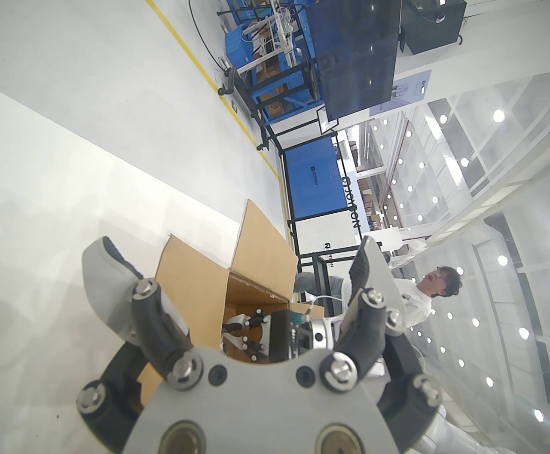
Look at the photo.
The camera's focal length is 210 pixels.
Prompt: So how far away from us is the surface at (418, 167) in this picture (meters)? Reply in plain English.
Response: Around 4.46 m.

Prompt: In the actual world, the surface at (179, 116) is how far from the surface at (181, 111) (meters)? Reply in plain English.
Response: Somewhere around 0.07 m.

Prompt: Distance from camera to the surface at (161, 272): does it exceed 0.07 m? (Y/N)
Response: Y

